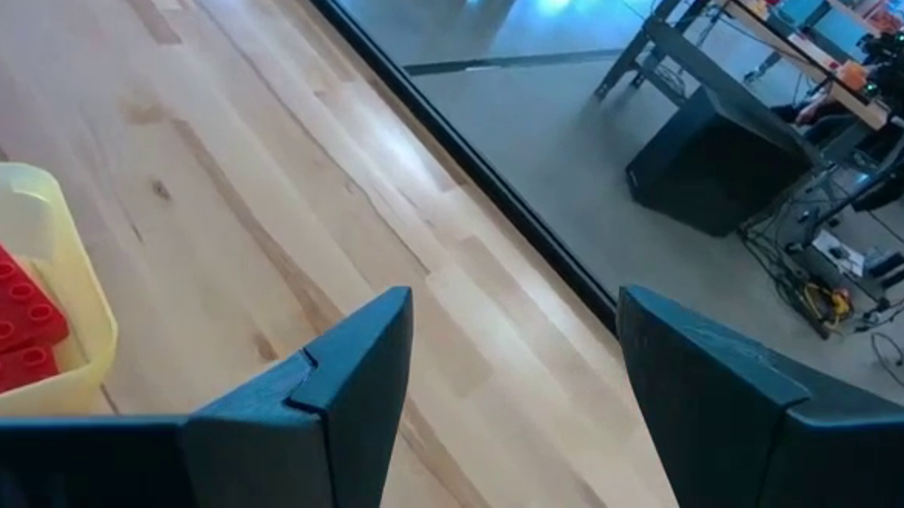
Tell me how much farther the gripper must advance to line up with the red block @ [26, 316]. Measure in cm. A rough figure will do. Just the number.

13

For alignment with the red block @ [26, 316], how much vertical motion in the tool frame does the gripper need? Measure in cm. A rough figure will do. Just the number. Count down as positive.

8

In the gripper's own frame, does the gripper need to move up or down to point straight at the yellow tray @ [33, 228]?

down

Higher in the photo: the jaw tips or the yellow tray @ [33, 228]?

the yellow tray @ [33, 228]

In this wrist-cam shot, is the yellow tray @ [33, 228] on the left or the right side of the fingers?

left

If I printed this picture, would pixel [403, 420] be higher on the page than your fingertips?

no

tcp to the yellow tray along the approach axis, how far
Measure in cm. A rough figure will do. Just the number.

16

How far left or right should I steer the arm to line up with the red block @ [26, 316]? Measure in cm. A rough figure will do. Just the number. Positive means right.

-24

